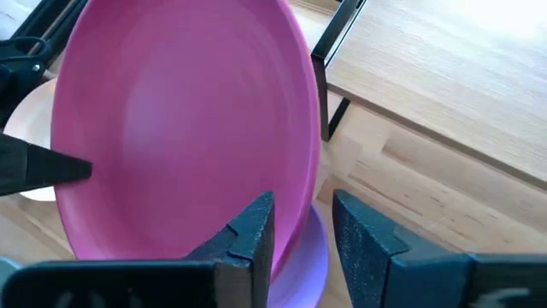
> I'd like the distance from the camera to the surface at (108, 55). Tell me briefly.
About 19.3 cm.
> Depth of the surface at (123, 207) from the viewer? Tell me briefly.
I'd estimate 19.2 cm.
> Give the depth of the surface at (517, 51) relative to the camera. Tell me briefly.
Looks like 21.0 cm.
> What's the z-distance of the surface at (210, 28) from the camera? Tell me briefly.
I'd estimate 16.4 cm.
> what is the distance from camera to the surface at (455, 235) minus the distance to the surface at (457, 131)
Tell me briefly.
Looks like 11.6 cm.
> distance camera the surface at (225, 182)
Tell me briefly.
Depth: 16.2 cm.
